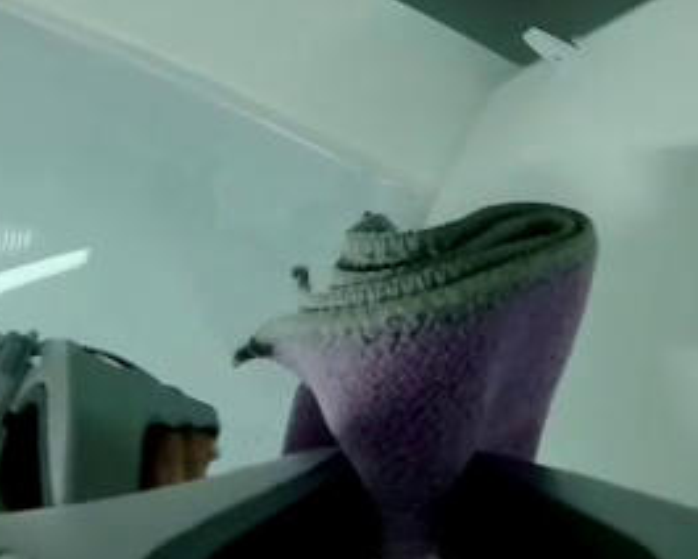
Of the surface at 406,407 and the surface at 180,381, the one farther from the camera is the surface at 180,381.
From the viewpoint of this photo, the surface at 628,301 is 18.3 cm away.
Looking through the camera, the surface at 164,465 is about 14.9 cm away.
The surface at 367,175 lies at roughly 86.1 cm from the camera.
